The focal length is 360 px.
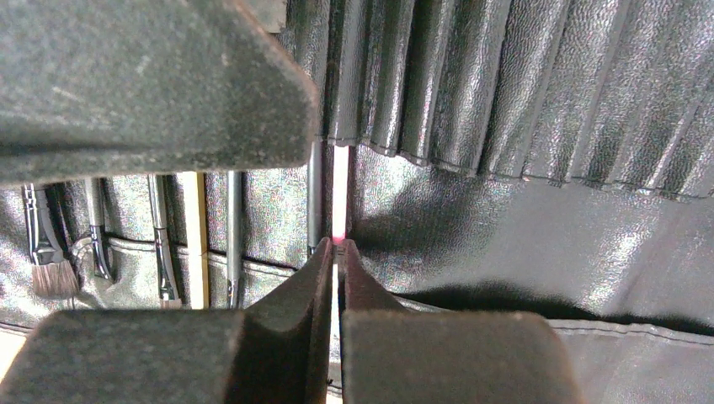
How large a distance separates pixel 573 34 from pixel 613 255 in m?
0.08

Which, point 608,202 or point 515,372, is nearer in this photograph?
point 515,372

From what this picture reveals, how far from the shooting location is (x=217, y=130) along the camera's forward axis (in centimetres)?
4.6

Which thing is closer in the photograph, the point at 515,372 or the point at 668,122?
the point at 515,372

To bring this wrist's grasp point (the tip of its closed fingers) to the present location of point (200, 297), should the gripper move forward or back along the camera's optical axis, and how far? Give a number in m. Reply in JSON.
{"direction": "forward", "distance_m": 0.025}

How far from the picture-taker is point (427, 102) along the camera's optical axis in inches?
4.58

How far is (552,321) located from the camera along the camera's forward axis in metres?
0.14

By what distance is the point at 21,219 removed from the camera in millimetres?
184

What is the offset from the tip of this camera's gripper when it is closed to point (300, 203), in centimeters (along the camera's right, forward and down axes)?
(-1.6, 0.1, -1.8)

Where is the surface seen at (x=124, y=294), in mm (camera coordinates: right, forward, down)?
(-119, 186, 49)

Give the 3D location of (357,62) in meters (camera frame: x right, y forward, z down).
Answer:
(0.001, 0.121, -0.046)

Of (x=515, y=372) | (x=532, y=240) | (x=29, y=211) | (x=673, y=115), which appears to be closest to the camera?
(x=515, y=372)

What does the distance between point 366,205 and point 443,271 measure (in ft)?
0.14

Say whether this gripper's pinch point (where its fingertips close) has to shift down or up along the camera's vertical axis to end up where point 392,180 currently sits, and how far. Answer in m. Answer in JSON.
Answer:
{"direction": "up", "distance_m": 0.027}

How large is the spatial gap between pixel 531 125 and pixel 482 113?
1.6cm

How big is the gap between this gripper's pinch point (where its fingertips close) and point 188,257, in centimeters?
7.7

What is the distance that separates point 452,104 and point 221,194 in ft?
0.34

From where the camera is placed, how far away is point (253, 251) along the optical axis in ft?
0.54

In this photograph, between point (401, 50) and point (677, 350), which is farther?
point (677, 350)

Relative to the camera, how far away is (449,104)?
4.64 inches

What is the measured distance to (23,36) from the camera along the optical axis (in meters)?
0.04

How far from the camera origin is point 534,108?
11.1 cm

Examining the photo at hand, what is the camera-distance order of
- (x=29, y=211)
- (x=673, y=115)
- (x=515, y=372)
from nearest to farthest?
1. (x=515, y=372)
2. (x=673, y=115)
3. (x=29, y=211)

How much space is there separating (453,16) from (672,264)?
12.0cm

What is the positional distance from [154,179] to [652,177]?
0.19 metres

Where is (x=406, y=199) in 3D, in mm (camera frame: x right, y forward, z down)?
(20, 139, 0)

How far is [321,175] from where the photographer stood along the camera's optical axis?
0.14m
